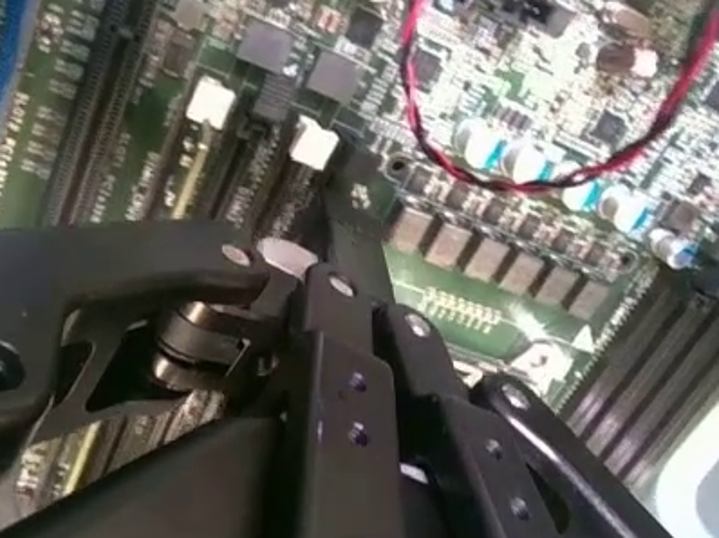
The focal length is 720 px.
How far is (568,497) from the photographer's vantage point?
0.105m

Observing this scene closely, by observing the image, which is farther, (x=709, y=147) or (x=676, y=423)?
(x=676, y=423)

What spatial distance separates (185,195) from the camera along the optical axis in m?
0.150

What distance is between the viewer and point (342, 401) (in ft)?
0.281

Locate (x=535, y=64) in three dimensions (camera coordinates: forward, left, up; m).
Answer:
(0.153, -0.037, 0.043)

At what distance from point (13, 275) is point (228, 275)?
0.033 m

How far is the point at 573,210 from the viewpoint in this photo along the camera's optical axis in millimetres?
163

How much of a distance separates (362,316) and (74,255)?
46 mm

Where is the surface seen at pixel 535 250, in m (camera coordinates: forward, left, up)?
(0.175, -0.042, 0.005)

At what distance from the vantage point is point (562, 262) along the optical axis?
0.177m

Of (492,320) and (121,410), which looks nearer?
(121,410)

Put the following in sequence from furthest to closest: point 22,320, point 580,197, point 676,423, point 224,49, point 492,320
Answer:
point 676,423 → point 492,320 → point 580,197 → point 224,49 → point 22,320

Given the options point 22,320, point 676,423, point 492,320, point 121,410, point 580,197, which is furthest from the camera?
point 676,423

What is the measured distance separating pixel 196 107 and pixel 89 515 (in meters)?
0.080

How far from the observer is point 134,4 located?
12.2 cm

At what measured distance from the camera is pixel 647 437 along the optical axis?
21.0cm

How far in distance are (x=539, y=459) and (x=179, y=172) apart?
0.295ft

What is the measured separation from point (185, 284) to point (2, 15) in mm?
62

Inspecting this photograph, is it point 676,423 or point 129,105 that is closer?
point 129,105

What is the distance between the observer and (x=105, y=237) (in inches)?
3.68

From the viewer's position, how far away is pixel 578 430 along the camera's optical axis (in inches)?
8.05

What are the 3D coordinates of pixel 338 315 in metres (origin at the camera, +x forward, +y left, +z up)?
(0.110, 0.003, -0.007)
